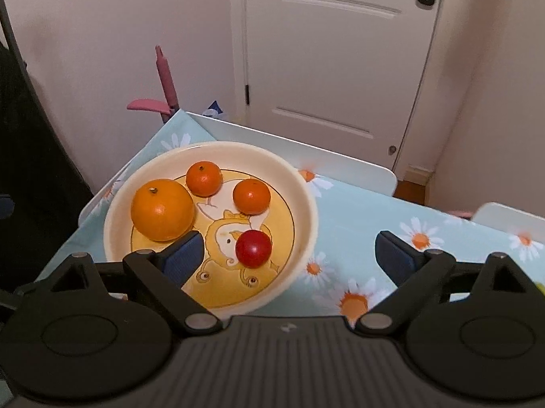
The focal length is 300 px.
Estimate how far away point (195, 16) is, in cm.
95.8
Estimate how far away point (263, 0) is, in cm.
107.7
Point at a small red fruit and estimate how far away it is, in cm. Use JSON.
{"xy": [253, 247], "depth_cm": 24.2}
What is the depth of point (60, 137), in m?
0.602
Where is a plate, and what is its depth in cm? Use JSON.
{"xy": [228, 289], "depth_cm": 23.5}
